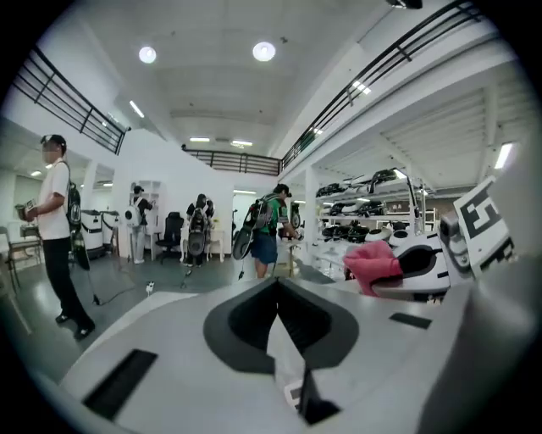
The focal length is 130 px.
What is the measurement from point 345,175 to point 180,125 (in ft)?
23.62

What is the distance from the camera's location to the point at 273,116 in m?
4.57

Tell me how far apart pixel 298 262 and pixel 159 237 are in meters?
3.48

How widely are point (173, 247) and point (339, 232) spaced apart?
3.72 meters

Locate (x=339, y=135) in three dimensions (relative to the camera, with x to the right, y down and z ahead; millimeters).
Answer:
(1144, -1417, 1890)

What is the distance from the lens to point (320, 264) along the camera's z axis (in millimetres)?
2720

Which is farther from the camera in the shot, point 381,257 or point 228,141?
point 228,141

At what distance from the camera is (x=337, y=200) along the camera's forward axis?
94.04 inches

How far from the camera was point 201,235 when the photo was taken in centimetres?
245.3

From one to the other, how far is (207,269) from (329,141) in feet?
11.39

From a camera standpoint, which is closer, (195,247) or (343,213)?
(343,213)

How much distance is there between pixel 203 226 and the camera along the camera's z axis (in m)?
2.49

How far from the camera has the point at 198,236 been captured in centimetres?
243.2

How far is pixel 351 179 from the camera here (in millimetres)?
1905

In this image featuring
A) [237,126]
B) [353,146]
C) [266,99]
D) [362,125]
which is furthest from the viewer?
[237,126]

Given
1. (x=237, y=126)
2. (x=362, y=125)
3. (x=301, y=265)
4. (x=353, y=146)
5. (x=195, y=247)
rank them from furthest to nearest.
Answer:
1. (x=237, y=126)
2. (x=301, y=265)
3. (x=195, y=247)
4. (x=353, y=146)
5. (x=362, y=125)

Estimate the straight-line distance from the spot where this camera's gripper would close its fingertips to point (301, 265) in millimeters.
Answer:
2962

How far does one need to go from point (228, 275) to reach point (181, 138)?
246.28 inches

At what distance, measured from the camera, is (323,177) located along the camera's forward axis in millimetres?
3406

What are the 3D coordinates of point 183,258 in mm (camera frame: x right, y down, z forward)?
(-2055, 984, 2460)

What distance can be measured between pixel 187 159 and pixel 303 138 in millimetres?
3274

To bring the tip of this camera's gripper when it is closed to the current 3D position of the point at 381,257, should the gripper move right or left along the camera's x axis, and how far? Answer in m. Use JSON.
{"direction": "right", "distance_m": 0.128}

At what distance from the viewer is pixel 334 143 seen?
203.4cm

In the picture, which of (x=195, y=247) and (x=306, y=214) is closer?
(x=195, y=247)

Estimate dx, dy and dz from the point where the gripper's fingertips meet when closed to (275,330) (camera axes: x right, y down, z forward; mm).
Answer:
(-3, 310, 215)

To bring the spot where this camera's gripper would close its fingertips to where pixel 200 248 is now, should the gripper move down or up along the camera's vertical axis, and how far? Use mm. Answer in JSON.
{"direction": "down", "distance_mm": 642}

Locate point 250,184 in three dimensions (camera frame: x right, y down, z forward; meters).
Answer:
(-0.905, -1.190, 4.729)
